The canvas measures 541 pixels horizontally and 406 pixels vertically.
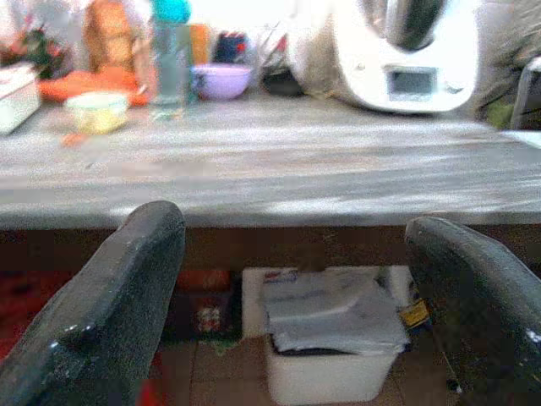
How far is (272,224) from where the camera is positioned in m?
0.32

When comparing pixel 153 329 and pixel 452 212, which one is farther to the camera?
pixel 452 212

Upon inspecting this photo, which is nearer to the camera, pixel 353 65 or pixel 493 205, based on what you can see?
pixel 493 205

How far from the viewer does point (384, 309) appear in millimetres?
837

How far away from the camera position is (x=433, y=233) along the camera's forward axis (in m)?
0.09

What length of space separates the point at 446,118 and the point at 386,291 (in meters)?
0.47

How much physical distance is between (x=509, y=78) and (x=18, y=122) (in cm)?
104.4

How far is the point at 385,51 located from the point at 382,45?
0.01 m

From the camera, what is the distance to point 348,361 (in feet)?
2.57

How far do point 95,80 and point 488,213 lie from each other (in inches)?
28.21

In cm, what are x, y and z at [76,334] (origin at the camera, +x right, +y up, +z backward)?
(-3.1, -2.1, -5.4)

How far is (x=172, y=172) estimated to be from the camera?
1.254 ft

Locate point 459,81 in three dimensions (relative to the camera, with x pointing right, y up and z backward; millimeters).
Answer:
(362, 237, -675)

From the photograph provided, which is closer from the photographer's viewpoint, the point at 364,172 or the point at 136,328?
the point at 136,328

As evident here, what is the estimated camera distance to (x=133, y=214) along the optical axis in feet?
0.29

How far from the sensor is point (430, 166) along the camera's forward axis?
43.5cm

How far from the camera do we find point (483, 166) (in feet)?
1.46

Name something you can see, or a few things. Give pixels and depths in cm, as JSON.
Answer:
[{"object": "white bin", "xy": [328, 377], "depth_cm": 81.8}]
